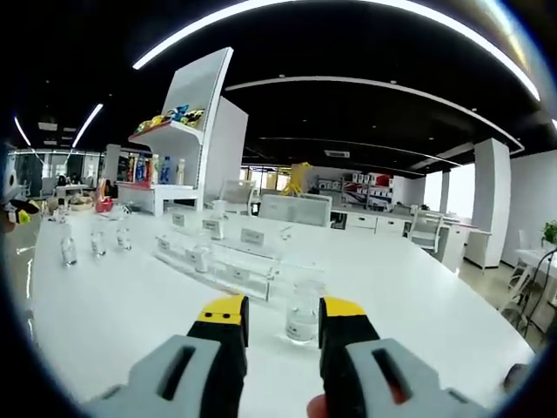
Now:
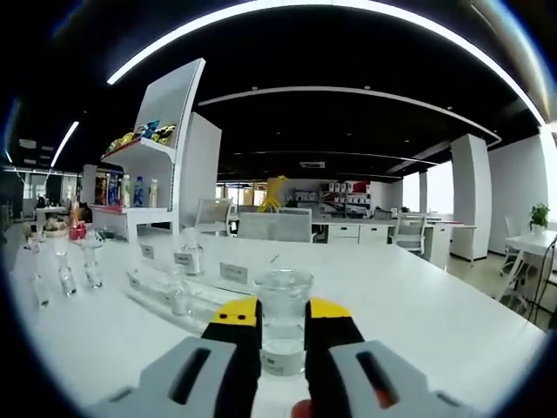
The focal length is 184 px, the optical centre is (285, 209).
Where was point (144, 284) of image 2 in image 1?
[172, 247]
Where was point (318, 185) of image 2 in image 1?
[342, 174]
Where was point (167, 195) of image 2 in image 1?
[194, 174]
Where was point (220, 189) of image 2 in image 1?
[244, 172]
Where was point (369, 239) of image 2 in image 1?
[385, 232]
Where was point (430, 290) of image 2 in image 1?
[427, 281]
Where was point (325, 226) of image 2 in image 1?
[344, 215]
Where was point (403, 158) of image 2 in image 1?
[427, 156]
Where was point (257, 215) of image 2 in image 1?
[278, 198]
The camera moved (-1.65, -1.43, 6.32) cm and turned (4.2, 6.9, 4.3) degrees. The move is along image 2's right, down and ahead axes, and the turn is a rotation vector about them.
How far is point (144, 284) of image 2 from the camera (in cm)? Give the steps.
Same point in image 1: (172, 247)
Lens distortion: too large to triangulate
Depth by eye ≈ 26.2 cm
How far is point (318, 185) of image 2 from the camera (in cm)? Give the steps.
Same point in image 1: (342, 174)
Lens distortion: small
With the camera's turn undone = (342, 174) rotated by (-4.2, -6.9, -4.3) degrees = (316, 185)
Shift in x = 316 - 318 = -2 px, too small to triangulate
Depth by eye ≈ 512.3 cm
